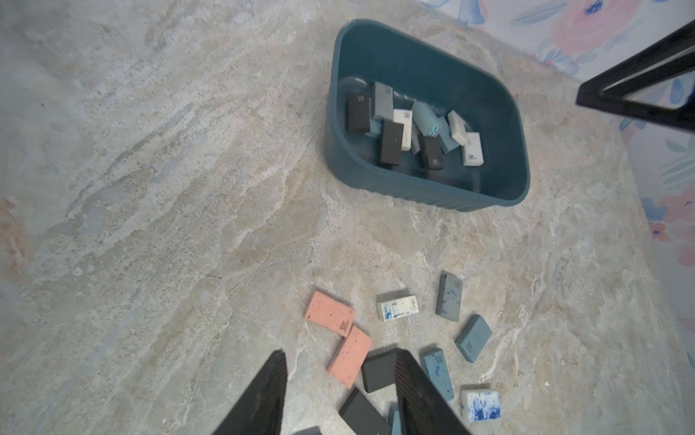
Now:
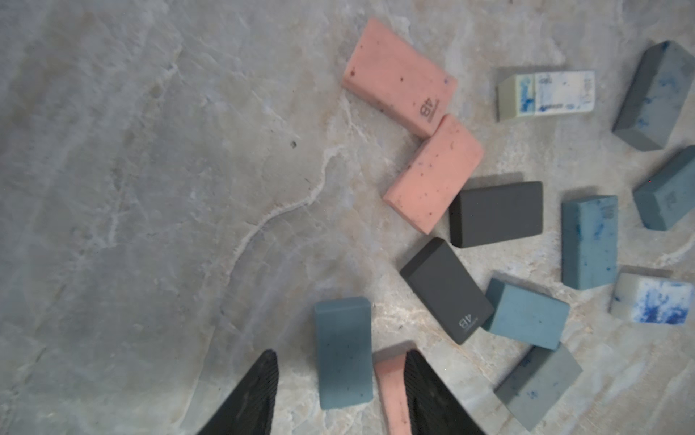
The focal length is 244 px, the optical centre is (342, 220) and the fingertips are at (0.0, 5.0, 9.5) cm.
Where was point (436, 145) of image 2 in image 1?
[349, 342]
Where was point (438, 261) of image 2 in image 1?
[357, 404]
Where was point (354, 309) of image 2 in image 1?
out of view
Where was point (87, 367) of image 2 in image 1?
out of view
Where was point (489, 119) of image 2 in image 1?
[375, 319]
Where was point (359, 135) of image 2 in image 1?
[313, 339]
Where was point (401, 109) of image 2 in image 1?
[331, 327]
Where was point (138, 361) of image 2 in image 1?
out of view
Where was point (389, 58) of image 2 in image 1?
[324, 307]
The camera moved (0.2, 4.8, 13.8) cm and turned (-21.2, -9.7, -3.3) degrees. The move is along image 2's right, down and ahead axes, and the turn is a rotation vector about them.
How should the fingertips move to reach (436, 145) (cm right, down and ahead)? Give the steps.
Same point in image 1: (349, 342)
Lens distortion: small, but non-square pixels can throw off triangulation
Depth by eye ≈ 10.3 cm
Right of the camera ≈ 4.0 cm
Down from the camera ≈ -3.0 cm
From the fingertips = (right, down, depth) - fingertips = (4.0, -3.0, 10.3) - (0.0, 5.0, 9.5) = (4.0, -8.0, 0.8) cm
Would closing now pinch that exact spot? no
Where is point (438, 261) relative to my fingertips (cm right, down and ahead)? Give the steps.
Same point in image 1: (357, 404)
Lens distortion: small
Without the rotation = (357, 404) rotated by (21.2, 9.7, 3.3) degrees = (387, 293)
Disparity in x = 387 - 438 = -51 px
Pixels from centre = 387 - 342 = 45 px
Depth = (focal length * move right - pixels from centre * move ahead) / disparity = (244 * 0.2 - 45 * 13.8) / (-51) = (48.8 - 621) / (-51) = -572.2 / (-51) = 11.2 cm
Right of the camera = (x - centre x) * depth / focal length = (438 - 342) * 11.2 / 244 = 4.4 cm
Down from the camera = (y - centre y) * depth / focal length = (261 - 220) * 11.2 / 244 = 1.9 cm
From the fingertips = (right, down, depth) - fingertips = (4.4, 1.9, 11.2) - (0.0, 5.0, 9.5) = (4.4, -3.1, 1.7) cm
Would closing now pinch that exact spot? no
